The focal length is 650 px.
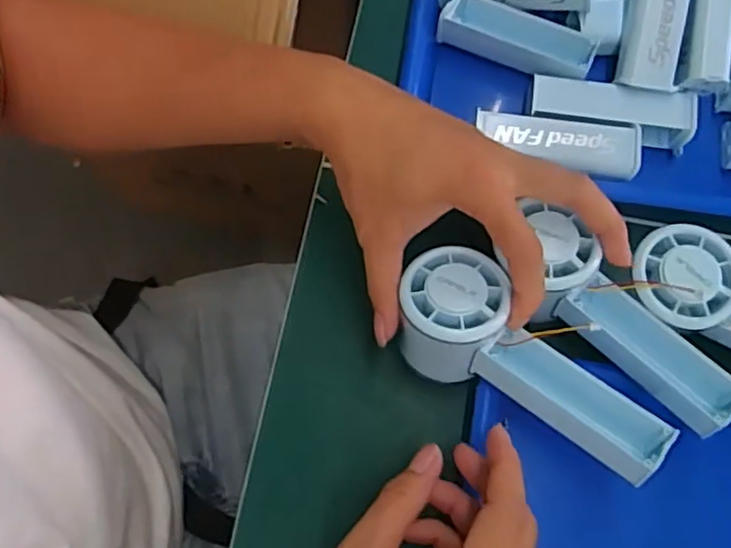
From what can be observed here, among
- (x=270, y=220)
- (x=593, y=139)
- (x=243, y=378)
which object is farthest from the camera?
(x=270, y=220)

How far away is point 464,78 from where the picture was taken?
457mm

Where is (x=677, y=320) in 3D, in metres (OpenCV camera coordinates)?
(0.164, 0.024, 0.344)

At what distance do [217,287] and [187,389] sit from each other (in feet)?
0.333

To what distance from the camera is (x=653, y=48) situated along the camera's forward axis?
1.331ft

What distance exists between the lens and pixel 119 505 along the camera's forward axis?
1.177ft

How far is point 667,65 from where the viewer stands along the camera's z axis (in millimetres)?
406

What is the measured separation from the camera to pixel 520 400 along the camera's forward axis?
34.6 cm

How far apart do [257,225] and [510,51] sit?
763 mm

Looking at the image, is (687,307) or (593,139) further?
(593,139)

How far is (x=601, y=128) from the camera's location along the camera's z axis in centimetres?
40.4

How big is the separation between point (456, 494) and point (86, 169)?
1.065 metres

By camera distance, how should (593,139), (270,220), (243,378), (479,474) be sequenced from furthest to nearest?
(270,220), (243,378), (593,139), (479,474)

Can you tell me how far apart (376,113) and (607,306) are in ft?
0.533

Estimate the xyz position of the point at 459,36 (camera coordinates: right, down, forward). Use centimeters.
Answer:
(6.2, -15.6, 43.1)

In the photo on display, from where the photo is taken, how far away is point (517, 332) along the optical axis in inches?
13.54

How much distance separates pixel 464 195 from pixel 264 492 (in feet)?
0.661

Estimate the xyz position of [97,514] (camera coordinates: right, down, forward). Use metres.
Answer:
(-0.137, 0.123, 0.335)

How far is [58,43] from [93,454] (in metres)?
0.215

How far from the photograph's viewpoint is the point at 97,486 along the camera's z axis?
339 mm

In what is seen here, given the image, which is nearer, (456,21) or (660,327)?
(660,327)

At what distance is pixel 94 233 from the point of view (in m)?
1.283

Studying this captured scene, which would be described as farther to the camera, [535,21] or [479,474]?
[535,21]
